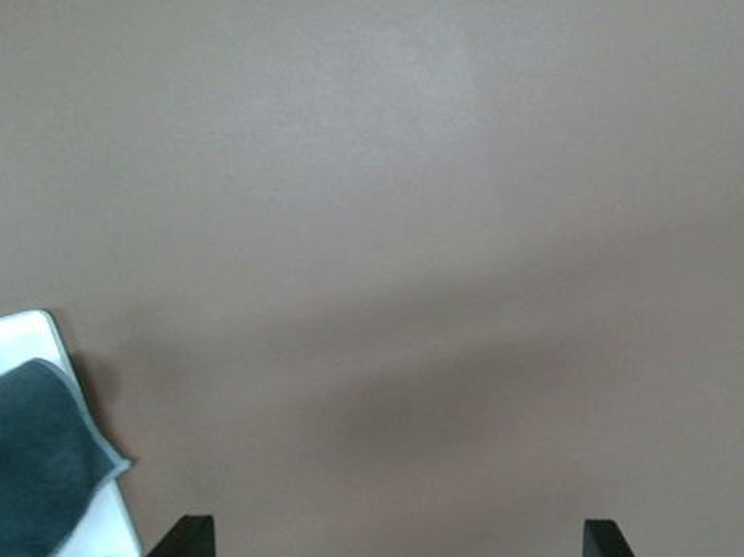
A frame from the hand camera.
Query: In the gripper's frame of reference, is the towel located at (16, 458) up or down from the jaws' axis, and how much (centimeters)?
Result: Go 8.0 centimeters down.
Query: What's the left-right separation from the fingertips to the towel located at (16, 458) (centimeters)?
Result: Approximately 29.4 centimeters to the left.
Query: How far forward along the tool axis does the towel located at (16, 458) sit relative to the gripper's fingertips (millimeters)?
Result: The towel located at (16, 458): 270 millimeters.
